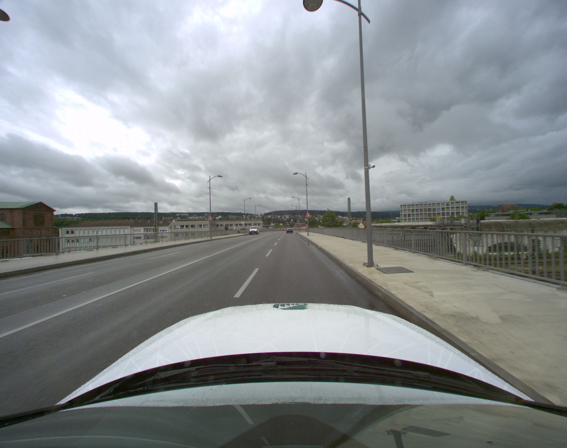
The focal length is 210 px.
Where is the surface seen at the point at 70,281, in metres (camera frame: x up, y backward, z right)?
(-1.68, -6.13, -6.27)

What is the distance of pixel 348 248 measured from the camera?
11.0 meters

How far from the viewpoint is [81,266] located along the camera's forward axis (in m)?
9.07

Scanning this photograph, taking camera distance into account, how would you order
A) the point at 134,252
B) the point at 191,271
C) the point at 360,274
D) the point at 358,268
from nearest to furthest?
the point at 360,274 < the point at 358,268 < the point at 191,271 < the point at 134,252

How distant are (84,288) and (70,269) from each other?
4.57 metres

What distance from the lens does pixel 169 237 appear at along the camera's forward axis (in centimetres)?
2329

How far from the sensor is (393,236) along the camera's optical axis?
10060 mm

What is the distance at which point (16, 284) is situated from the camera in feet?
19.6

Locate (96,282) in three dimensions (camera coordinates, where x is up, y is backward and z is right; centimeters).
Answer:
(-165, -589, -532)

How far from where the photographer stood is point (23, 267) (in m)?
8.24

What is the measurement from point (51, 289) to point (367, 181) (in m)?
9.13

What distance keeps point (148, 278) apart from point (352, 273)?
5.97 metres

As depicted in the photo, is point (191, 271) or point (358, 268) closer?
point (358, 268)

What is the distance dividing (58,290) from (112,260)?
6.11 metres

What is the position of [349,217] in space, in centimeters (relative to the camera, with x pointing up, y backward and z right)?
(99, -4565, 1339)

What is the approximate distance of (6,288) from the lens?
573 centimetres

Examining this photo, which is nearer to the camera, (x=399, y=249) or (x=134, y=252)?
(x=399, y=249)

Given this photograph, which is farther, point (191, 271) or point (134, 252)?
point (134, 252)

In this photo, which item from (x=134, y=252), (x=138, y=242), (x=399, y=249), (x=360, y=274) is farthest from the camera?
(x=138, y=242)

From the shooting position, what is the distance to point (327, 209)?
55139 millimetres

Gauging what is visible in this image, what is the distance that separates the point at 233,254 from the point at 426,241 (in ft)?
28.6

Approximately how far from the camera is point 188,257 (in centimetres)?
1060

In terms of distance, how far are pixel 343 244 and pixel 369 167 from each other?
7283 mm
